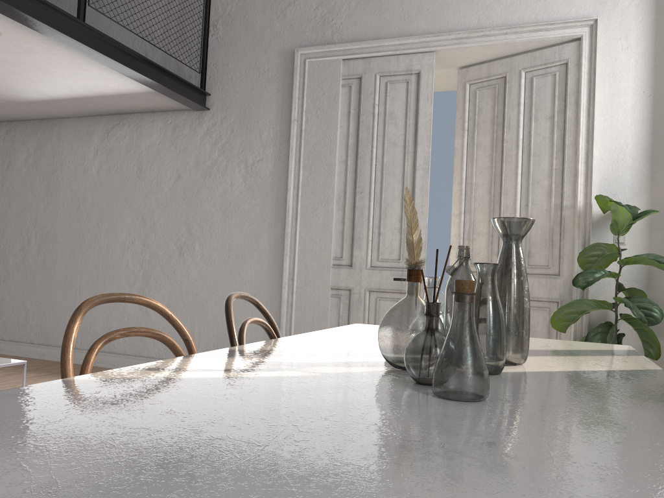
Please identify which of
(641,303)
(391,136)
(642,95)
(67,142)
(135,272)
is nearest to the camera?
(641,303)

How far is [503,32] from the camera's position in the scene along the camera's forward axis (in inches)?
172

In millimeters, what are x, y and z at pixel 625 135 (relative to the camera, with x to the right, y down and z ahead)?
(2066, -836, 4048)

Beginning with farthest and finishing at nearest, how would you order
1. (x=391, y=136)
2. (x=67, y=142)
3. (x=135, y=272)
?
(x=67, y=142) > (x=135, y=272) > (x=391, y=136)

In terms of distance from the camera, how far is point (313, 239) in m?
4.85

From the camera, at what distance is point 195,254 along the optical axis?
5252mm

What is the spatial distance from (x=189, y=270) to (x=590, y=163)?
3.45 m

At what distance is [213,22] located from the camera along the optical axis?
17.4 feet

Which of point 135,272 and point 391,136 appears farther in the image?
point 135,272

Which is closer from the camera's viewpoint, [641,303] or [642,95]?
[641,303]

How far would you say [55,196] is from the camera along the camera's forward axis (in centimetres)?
588

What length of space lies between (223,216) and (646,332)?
11.3 ft

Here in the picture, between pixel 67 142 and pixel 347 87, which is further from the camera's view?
pixel 67 142

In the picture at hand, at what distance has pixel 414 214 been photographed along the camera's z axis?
142cm

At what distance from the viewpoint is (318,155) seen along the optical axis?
4873 millimetres

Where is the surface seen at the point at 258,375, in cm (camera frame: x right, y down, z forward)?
(-15, 24, 115)

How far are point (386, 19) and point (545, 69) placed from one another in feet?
4.35

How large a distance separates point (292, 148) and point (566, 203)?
7.34 feet

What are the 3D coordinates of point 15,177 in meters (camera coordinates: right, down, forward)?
(-3.35, -0.81, 6.09)

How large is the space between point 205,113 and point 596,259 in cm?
353

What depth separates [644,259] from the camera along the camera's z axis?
3.57 meters

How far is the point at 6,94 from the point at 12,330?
2.41 metres

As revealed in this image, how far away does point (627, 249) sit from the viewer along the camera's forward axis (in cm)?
401
